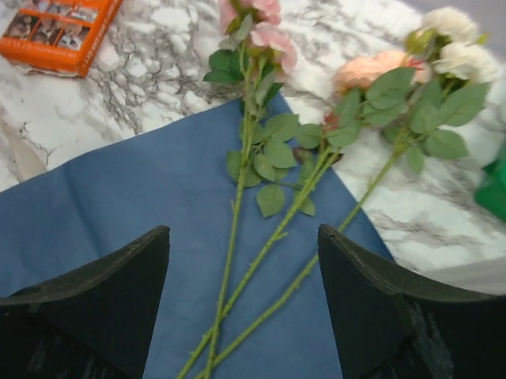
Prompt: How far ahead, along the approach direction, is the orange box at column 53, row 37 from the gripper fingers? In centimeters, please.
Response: 30.4 centimeters

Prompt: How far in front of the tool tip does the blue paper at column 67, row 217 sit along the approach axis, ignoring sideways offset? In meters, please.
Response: 0.107 meters

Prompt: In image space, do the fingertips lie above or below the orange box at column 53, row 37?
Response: Below

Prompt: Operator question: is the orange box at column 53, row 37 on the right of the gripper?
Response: No

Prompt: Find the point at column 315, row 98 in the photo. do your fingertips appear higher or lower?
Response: Lower

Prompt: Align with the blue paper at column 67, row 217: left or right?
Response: Left

